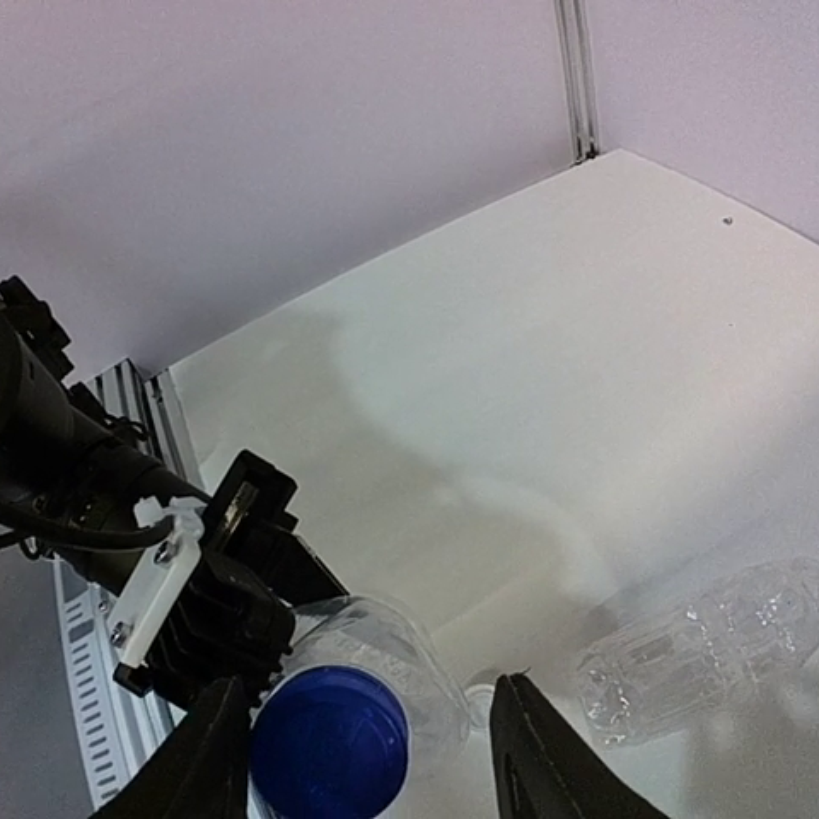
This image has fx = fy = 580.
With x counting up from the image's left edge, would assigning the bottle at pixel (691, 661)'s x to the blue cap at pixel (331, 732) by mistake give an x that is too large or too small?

Too large

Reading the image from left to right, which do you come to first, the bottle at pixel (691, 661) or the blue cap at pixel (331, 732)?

The blue cap

